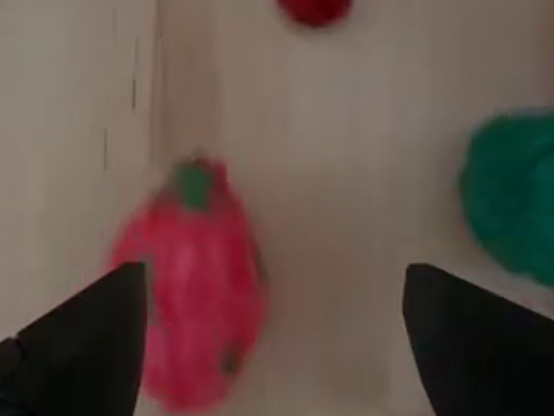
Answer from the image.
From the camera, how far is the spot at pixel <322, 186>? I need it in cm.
19.5 cm

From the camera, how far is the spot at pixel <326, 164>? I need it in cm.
19.5 cm

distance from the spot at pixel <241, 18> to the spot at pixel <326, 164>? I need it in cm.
5.8 cm

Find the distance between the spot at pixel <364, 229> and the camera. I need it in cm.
19.4 cm

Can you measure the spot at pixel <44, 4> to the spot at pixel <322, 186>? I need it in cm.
11.9 cm

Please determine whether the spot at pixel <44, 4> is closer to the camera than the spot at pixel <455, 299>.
no

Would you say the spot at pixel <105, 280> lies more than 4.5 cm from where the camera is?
yes

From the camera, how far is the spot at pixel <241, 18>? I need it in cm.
19.7 cm

